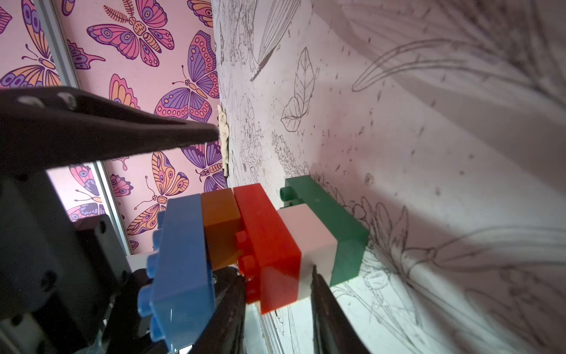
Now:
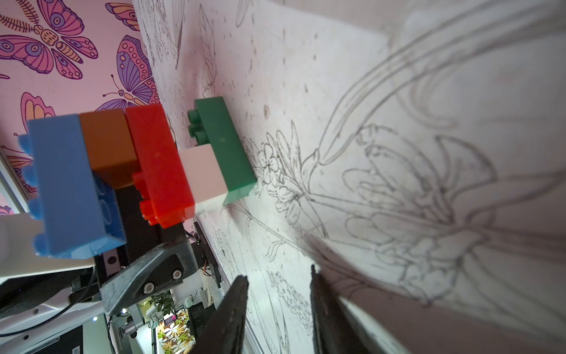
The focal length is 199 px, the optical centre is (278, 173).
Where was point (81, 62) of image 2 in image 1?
[160, 52]
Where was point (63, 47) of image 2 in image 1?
[148, 38]
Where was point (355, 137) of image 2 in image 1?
[500, 270]
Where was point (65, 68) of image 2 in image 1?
[146, 56]
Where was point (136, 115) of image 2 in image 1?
moved
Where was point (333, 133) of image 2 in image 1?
[466, 249]
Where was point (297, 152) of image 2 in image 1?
[402, 235]
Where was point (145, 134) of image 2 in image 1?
moved
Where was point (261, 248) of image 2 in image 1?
hidden
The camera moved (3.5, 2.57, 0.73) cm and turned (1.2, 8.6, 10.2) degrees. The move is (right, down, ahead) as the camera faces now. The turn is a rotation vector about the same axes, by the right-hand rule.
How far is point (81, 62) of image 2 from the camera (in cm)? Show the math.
Match in image 1: (160, 52)
Lens distortion: small, but non-square pixels can throw off triangulation
Estimated depth ≈ 53.0 cm
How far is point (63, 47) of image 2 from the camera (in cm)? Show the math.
Match in image 1: (148, 38)
Lens distortion: small, but non-square pixels can throw off triangulation
Estimated depth ≈ 50.6 cm
